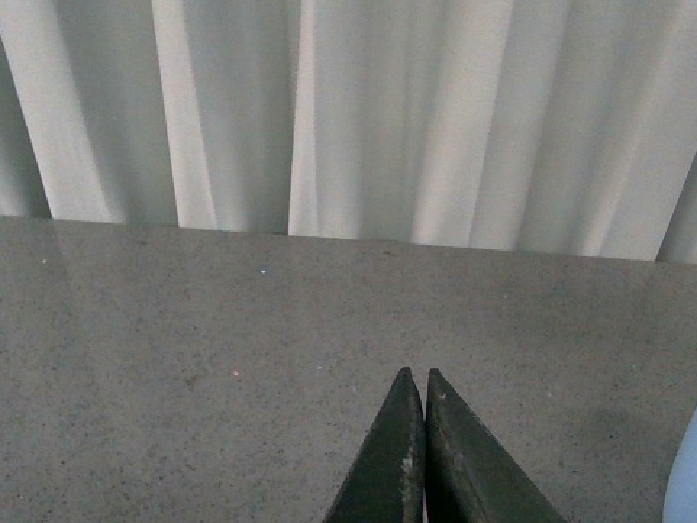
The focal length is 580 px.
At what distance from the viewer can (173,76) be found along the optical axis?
57.2 cm

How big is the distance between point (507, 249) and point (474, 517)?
63.7 cm

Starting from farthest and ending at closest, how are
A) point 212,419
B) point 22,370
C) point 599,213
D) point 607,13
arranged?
point 599,213 → point 607,13 → point 22,370 → point 212,419

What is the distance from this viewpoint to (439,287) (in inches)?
23.95

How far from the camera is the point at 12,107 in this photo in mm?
655

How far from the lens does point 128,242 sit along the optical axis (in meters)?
0.680

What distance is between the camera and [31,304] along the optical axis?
0.566 meters

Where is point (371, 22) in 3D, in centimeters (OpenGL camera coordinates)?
(2.2, 22.8, -55.3)

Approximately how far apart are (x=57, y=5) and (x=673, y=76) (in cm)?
58.9

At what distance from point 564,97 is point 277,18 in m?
0.299

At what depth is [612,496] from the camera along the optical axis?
0.385 m

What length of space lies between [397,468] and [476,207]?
1.950 ft

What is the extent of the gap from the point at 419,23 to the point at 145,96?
0.973 ft

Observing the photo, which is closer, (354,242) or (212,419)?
(212,419)

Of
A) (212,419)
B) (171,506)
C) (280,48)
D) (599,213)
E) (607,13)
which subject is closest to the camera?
(171,506)

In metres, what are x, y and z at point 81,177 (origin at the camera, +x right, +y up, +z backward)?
(-0.303, 0.096, -0.661)

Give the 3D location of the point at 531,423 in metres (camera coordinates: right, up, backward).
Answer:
(0.141, -0.125, -0.442)

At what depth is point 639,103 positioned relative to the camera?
0.567 m

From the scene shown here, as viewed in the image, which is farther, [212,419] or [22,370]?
[22,370]

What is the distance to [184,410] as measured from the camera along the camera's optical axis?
0.448 metres

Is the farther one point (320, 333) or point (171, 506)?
point (320, 333)

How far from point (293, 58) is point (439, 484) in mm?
565

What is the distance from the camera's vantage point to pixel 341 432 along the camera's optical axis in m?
0.431
